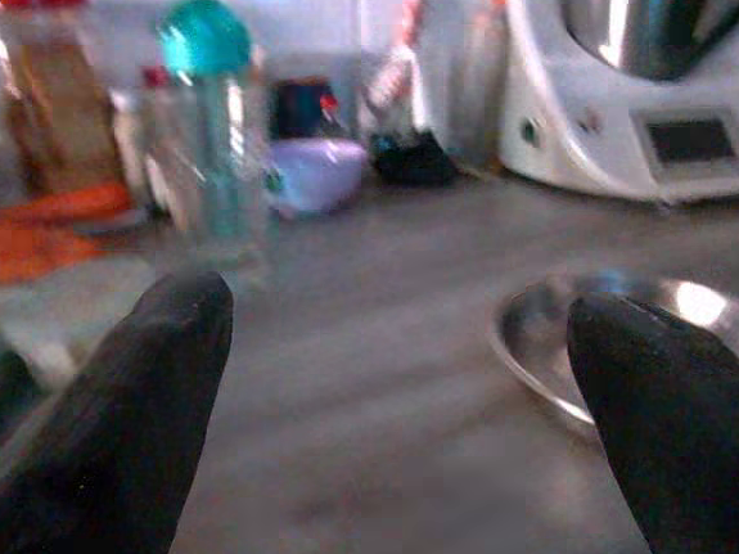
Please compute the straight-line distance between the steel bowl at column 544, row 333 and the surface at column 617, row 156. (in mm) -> 310
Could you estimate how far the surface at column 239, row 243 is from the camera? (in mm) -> 380
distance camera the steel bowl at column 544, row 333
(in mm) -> 284
